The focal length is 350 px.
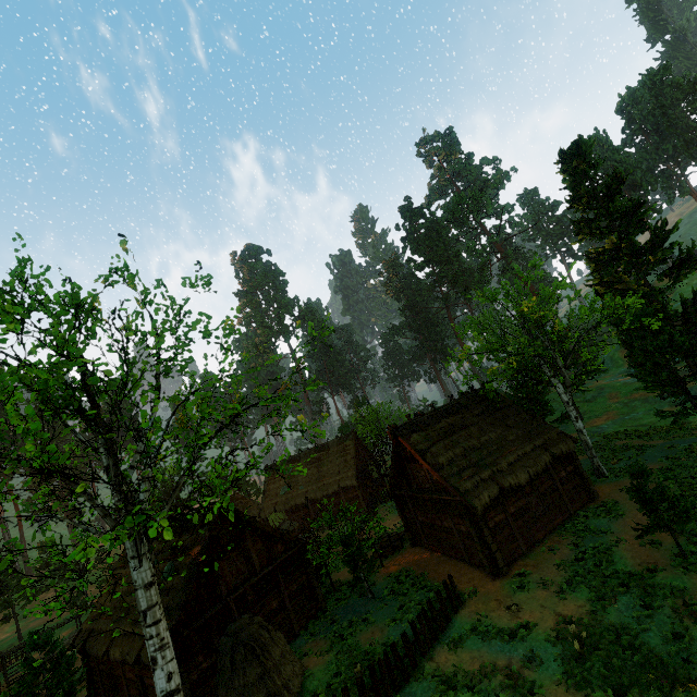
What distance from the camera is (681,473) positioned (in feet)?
61.1

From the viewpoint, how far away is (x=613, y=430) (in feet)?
104

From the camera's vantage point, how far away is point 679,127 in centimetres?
6281

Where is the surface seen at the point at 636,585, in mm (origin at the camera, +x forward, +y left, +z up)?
(12555, -10377, -8533)

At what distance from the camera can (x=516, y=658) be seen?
11.7 metres

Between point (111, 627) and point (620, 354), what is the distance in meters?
65.9

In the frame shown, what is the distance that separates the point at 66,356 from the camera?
659 centimetres

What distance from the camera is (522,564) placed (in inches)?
652

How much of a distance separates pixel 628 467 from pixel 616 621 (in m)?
5.28

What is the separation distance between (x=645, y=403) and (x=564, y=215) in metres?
52.9

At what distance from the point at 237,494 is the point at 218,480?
1584 inches

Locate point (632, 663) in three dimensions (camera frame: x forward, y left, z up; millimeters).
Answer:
(9953, -8102, -9004)

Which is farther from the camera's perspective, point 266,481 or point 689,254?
point 266,481

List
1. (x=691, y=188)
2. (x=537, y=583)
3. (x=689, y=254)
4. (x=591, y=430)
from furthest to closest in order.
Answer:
(x=691, y=188) > (x=591, y=430) > (x=689, y=254) > (x=537, y=583)

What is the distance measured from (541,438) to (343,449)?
77.5ft

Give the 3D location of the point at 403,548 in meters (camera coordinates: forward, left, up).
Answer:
(23.67, -3.74, -13.57)

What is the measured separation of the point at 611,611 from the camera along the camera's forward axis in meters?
12.0

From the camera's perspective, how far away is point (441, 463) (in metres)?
18.9

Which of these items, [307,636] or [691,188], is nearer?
[307,636]

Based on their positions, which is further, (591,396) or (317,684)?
(591,396)

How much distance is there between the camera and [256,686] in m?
12.8

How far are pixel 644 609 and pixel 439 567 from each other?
979 centimetres

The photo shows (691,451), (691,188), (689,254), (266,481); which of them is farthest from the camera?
(691,188)
